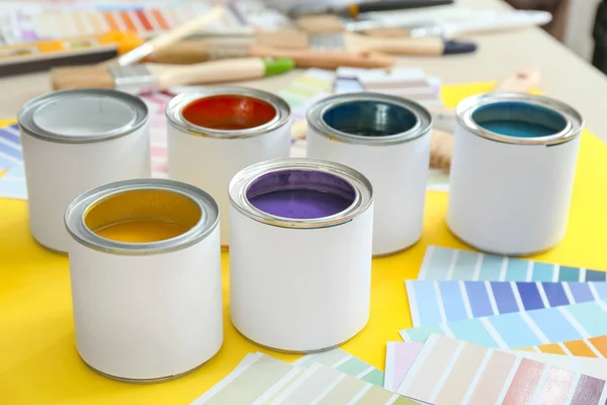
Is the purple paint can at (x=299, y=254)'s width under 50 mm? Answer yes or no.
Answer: no
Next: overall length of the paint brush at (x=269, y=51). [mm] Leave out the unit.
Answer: 213
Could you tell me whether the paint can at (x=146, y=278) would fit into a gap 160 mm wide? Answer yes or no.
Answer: yes
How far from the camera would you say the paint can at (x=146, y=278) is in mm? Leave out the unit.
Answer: 764
